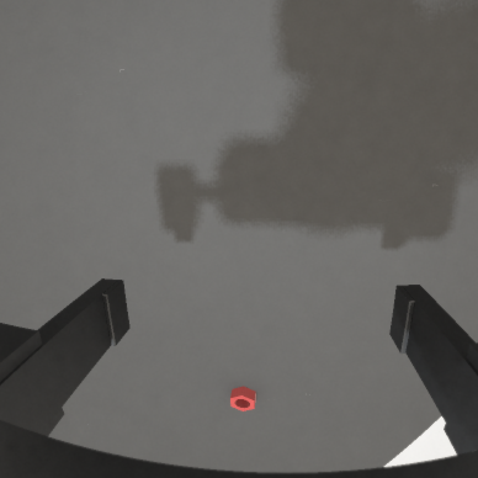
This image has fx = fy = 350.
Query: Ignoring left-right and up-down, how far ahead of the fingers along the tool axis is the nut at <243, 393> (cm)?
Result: 10.0cm
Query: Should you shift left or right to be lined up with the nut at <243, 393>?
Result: left
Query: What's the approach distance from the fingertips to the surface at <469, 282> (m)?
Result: 0.077m
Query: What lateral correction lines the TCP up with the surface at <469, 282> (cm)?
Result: right by 13.7cm
